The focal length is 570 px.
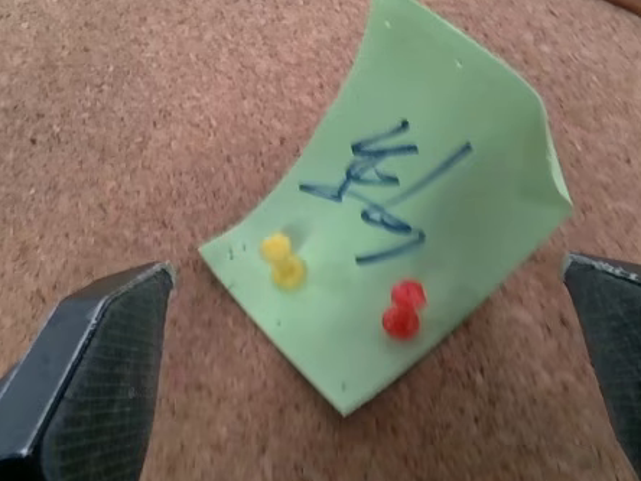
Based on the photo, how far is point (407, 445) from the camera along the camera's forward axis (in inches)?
4.29

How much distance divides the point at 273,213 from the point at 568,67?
8.5 cm

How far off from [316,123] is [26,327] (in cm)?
8.5

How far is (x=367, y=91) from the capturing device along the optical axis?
0.136 m

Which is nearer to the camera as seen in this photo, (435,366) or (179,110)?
(435,366)

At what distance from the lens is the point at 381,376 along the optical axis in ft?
0.373

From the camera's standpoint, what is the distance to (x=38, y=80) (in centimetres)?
16.3

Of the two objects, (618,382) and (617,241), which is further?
(617,241)

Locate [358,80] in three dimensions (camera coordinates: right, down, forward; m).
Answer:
(0.009, -0.039, 0.137)

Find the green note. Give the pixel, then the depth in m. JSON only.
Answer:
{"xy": [415, 201], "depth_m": 0.130}

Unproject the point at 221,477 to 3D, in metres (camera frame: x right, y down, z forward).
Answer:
(-0.019, 0.046, 0.109)

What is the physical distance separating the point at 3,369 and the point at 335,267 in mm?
76

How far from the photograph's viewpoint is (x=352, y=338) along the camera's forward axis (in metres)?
0.118

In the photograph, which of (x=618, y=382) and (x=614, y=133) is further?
(x=614, y=133)

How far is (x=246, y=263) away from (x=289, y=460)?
43 mm

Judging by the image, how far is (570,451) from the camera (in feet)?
0.348

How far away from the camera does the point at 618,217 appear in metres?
0.126

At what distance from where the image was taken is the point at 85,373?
0.216 feet
